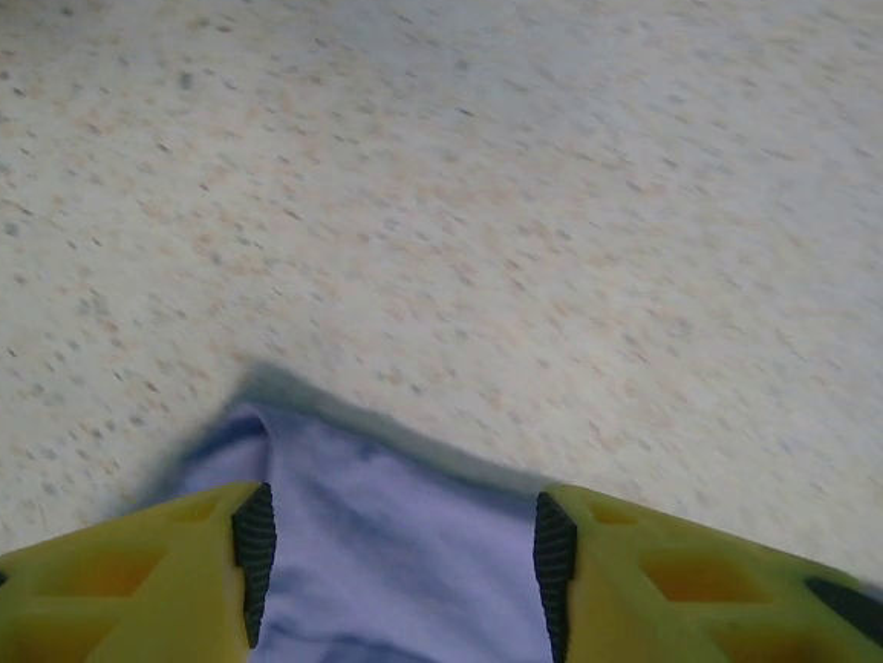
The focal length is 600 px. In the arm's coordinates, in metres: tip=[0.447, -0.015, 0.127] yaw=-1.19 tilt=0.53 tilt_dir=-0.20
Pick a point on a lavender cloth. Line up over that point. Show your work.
Lavender cloth: pixel (404, 562)
Where the gripper would land: (300, 382)
Offset right in the image ≈ 0.037 m
Offset up in the image ≈ -0.067 m
Image right, in the arm's axes = (cos(yaw), sin(yaw)) = (cos(-1.19), sin(-1.19)) = (0.372, -0.928)
Image up, in the arm's axes = (-sin(yaw), cos(yaw)) = (0.928, 0.372)
Move = offset right × image right + offset up × image up = 0.037 × (0.372, -0.928) + (-0.067) × (0.928, 0.372) = (-0.048, -0.059) m
New position = tip + move = (0.447, -0.015) + (-0.048, -0.059) = (0.399, -0.074) m
Length of the move = √((-0.048)² + (-0.059)²) = 0.076 m
Lined up before moving (within 0.02 m)? 0.076 ≥ 0.02, so no
